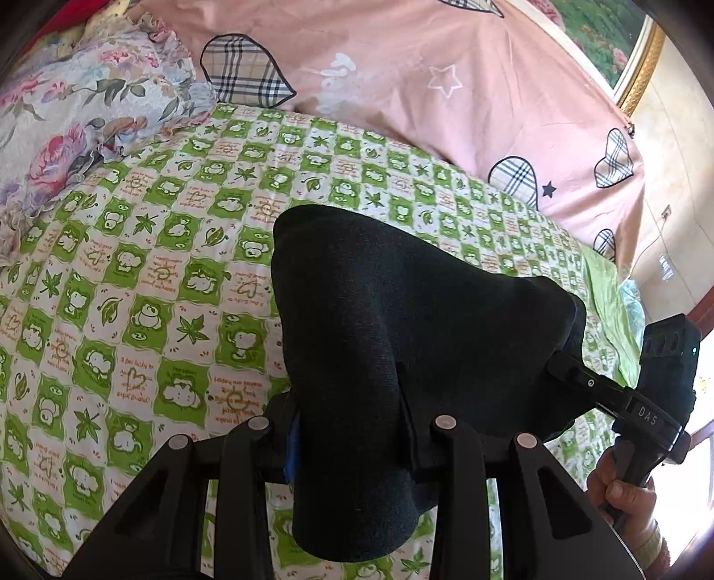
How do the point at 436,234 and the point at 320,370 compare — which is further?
the point at 436,234

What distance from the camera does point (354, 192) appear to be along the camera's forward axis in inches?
12.60

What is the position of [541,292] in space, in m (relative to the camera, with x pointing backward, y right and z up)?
(-0.162, 0.136, 0.005)

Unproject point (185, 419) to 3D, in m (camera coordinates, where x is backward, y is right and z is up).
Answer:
(-0.146, -0.110, -0.080)

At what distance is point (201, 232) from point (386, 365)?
219 mm

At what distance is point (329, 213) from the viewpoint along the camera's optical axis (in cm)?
12.5

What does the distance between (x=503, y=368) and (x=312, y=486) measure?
0.377 feet

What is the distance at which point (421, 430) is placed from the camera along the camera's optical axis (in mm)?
76

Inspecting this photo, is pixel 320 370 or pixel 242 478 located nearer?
pixel 242 478

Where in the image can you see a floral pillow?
(80, 112)

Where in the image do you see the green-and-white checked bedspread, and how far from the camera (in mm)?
(147, 286), 181 mm

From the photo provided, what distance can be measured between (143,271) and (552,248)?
2.199ft

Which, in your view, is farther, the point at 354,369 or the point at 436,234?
the point at 436,234

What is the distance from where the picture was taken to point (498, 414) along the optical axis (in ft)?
0.425

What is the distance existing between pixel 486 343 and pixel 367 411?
84 mm

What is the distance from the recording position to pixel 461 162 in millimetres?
431

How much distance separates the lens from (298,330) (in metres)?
0.101

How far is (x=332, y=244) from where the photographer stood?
11.1 centimetres

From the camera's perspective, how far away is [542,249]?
0.450m

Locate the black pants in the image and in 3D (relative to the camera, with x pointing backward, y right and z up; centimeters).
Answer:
(401, 321), at (-11.5, 2.2, -0.9)
